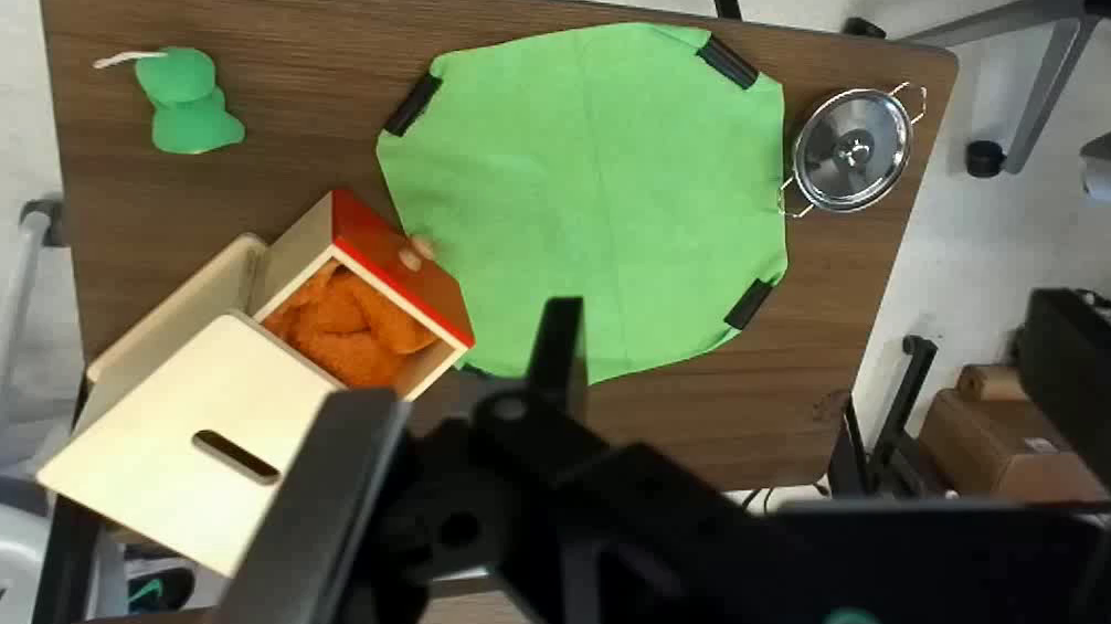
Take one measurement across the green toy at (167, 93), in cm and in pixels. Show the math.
True span: about 6.4 cm
Opposite edges: (148, 52), (196, 154)
Apparent span = sqrt((196 - 148)^2 + (154 - 52)^2) = 113 px
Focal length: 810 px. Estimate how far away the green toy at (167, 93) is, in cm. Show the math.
Distance from the camera = focal length * true span / apparent span = 810 * 6.4 / 113 = 45.9 cm
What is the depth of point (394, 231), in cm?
57.1
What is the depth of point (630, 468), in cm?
9.3
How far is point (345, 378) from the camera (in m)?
0.53
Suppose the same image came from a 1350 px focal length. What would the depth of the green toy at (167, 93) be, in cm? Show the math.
Distance from the camera = focal length * true span / apparent span = 1350 * 6.4 / 113 = 76.5 cm
